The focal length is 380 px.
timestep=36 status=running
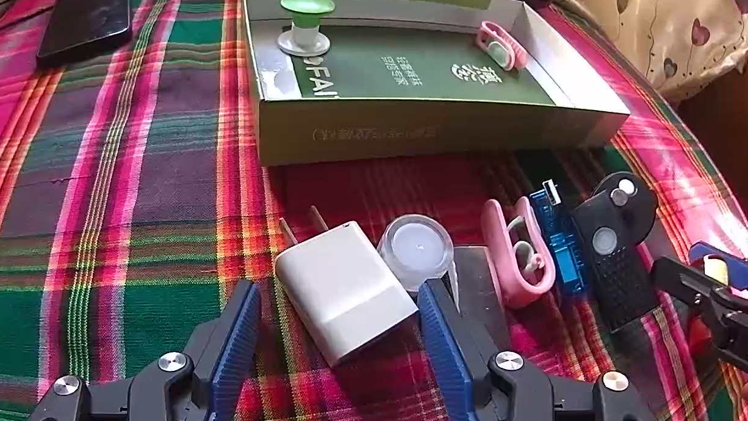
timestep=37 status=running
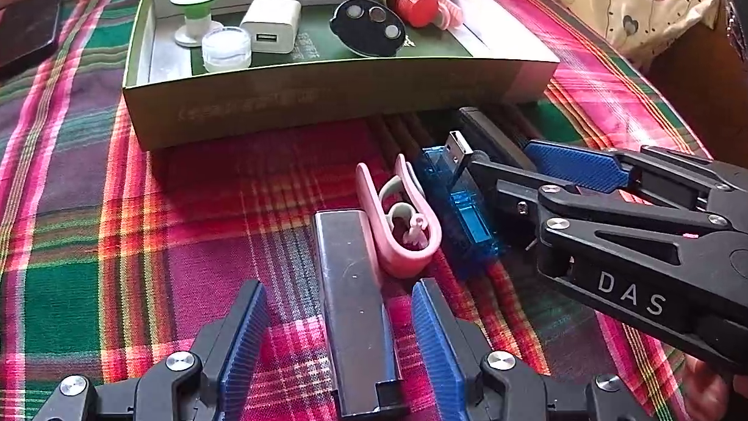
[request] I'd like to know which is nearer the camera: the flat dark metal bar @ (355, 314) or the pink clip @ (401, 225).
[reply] the flat dark metal bar
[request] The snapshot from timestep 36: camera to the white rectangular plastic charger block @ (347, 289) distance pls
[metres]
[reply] approximately 0.116m
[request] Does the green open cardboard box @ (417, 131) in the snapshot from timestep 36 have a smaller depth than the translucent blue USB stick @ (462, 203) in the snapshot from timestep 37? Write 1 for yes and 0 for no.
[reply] 0
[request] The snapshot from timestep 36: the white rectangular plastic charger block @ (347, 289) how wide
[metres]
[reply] approximately 0.034m
